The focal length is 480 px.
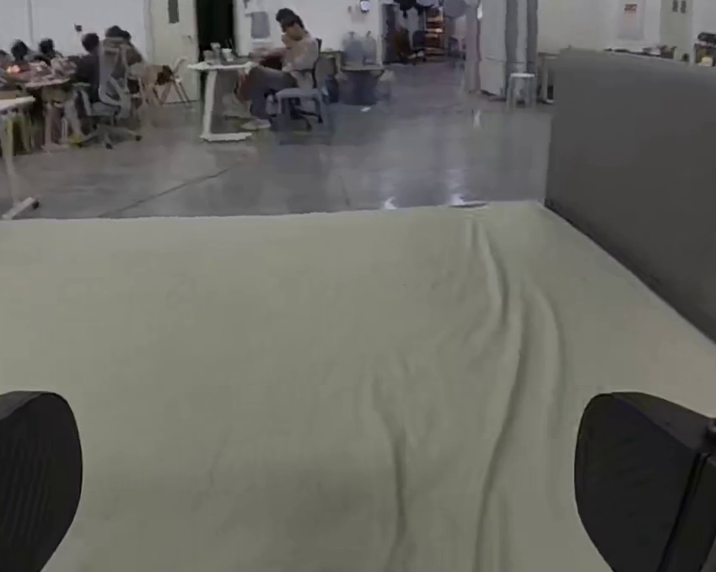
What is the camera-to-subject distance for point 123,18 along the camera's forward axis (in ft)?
18.510

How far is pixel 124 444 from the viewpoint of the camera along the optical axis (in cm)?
65.0

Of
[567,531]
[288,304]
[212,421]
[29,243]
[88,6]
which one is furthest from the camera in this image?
[88,6]

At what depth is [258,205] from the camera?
2.940 m

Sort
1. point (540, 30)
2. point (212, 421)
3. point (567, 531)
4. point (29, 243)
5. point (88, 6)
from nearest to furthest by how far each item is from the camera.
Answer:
point (567, 531), point (212, 421), point (29, 243), point (88, 6), point (540, 30)

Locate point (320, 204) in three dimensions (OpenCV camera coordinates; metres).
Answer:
(-0.232, -0.509, 2.964)

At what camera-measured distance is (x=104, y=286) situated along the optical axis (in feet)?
3.401

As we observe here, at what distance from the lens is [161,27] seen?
582.5cm

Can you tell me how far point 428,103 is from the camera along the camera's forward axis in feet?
20.469

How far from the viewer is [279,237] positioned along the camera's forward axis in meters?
1.302

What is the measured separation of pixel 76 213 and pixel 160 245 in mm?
1936

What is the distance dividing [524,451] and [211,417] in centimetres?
46.6

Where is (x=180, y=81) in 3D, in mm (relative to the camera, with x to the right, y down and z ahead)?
(-2634, -2931, 6241)

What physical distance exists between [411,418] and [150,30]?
23.241 ft

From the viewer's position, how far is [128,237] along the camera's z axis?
4.187ft

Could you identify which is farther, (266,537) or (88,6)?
(88,6)

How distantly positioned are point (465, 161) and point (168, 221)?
10.107 ft

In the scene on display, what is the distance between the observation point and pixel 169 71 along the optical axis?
5548 mm

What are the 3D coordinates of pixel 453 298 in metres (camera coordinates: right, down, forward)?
(0.203, 0.031, 1.021)

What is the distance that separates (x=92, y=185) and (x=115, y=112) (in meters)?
1.399

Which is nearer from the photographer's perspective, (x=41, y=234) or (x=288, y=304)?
(x=288, y=304)

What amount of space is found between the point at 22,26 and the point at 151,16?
2220mm
